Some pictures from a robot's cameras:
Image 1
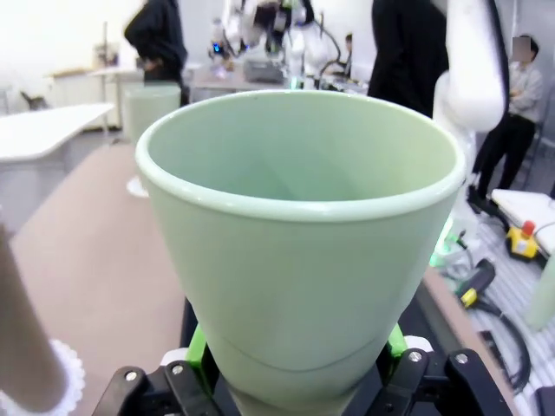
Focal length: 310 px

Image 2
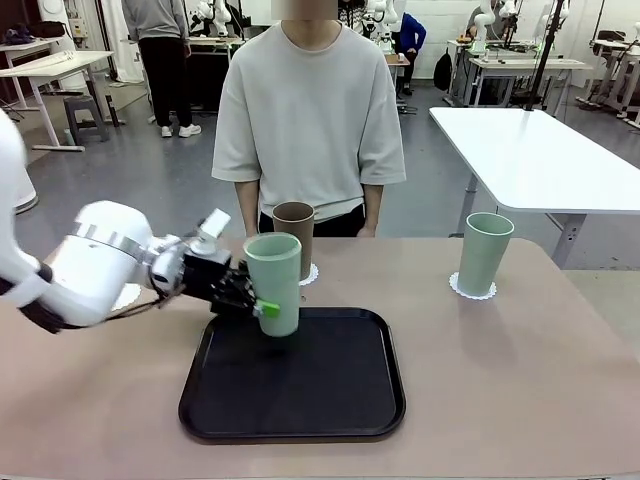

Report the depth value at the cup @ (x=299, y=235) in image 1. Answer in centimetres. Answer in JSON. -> {"answer_cm": 4.8}
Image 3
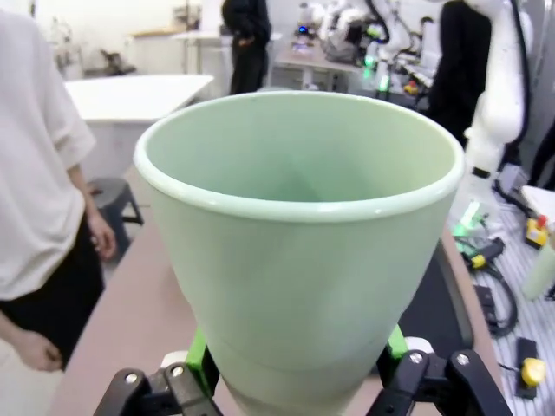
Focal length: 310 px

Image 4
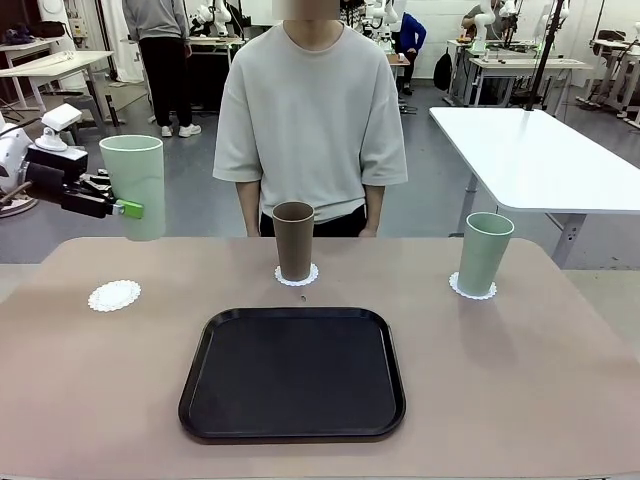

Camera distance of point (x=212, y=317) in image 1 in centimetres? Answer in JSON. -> {"answer_cm": 7.2}
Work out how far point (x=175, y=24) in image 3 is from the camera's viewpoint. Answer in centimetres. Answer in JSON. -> {"answer_cm": 401.3}
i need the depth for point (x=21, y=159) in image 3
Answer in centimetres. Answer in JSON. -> {"answer_cm": 42.0}
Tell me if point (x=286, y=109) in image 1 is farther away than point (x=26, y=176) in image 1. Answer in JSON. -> {"answer": false}
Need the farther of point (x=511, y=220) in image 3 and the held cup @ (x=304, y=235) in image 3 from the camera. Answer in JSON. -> {"answer": "point (x=511, y=220) in image 3"}
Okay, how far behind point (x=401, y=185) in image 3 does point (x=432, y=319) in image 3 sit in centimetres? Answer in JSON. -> {"answer_cm": 31.8}
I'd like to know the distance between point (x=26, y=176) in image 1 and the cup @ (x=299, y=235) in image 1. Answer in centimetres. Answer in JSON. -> {"answer_cm": 110.0}
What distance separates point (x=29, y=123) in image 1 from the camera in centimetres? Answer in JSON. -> {"answer_cm": 91.8}
